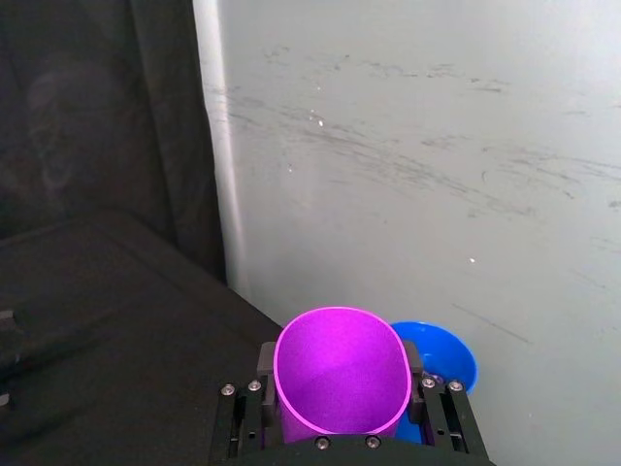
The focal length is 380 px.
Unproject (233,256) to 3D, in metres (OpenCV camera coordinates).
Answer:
(-0.222, 0.067, 1.109)

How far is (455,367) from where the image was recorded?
0.778 ft

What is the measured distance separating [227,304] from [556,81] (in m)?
0.482

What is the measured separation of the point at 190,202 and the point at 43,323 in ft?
1.469

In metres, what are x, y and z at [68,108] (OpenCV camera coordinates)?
(-0.428, -0.222, 0.670)

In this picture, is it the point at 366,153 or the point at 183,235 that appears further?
the point at 183,235

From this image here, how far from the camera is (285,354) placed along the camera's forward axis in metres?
0.157

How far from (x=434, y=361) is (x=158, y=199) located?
73.2 cm

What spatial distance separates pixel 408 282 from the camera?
66.8cm

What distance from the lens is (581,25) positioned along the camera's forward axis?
15.17 inches

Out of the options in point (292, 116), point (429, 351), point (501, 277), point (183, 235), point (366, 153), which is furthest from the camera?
point (183, 235)

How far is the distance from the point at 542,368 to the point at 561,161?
0.299m

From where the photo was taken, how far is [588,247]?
17.61 inches

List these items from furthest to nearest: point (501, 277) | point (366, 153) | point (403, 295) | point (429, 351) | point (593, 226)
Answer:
point (403, 295) > point (366, 153) > point (501, 277) > point (593, 226) > point (429, 351)

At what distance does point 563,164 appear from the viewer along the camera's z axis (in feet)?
1.433

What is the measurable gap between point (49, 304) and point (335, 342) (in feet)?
1.691

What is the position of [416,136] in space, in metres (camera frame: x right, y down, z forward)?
(0.157, -0.143, 0.562)

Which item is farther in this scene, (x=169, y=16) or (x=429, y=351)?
(x=169, y=16)

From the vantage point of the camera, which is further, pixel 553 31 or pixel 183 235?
pixel 183 235

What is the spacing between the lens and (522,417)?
0.597m

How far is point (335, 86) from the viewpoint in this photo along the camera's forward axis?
64.3 cm

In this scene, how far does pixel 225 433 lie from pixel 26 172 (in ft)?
2.472

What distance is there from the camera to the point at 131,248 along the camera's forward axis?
65.3cm
